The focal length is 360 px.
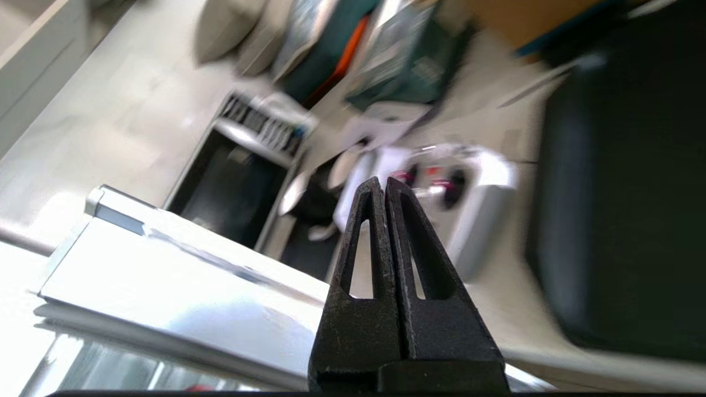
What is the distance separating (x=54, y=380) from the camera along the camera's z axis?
600mm

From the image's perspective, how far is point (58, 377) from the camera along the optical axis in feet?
1.98

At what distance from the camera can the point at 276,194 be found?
101.1 cm

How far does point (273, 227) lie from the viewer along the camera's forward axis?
96.9cm
